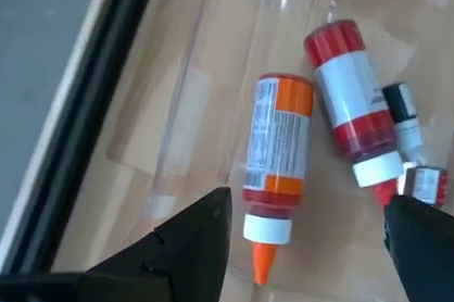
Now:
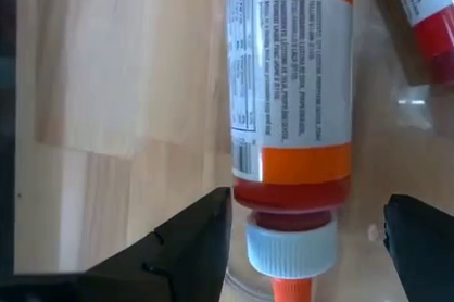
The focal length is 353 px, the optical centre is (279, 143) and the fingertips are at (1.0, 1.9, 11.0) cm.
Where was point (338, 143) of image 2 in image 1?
[300, 178]
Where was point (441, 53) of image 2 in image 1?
[345, 140]
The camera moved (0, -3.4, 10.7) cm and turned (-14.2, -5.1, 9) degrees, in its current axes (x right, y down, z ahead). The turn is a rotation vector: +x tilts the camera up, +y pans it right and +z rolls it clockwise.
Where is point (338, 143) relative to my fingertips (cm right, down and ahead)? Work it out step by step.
Match in image 1: (300, 178)
Lens distortion: small
With the camera's turn undone = (300, 178) rotated by (14.2, 5.1, -9) degrees = (330, 84)
Disparity in y = 84 - 143 = -59 px
Pixels from centre = 84 - 143 = -59 px
Depth = (focal length * move down - pixels from centre * move ahead) / disparity = (353 * (-3.4) - (-59) * 10.7) / (-59) = (-1200.2 - (-631.3)) / (-59) = -568.9 / (-59) = 9.6 cm
Right of the camera = (x - centre x) * depth / focal length = (338 - 279) * 9.6 / 353 = 1.6 cm
Down from the camera = (y - centre y) * depth / focal length = (143 - 143) * 9.6 / 353 = 0.0 cm
From the fingertips = (right, down, depth) - fingertips = (1.6, 0.0, 9.6) - (1.0, 1.9, 11.0) = (0.6, -1.9, -1.4) cm
Would closing now pinch that exact spot? no
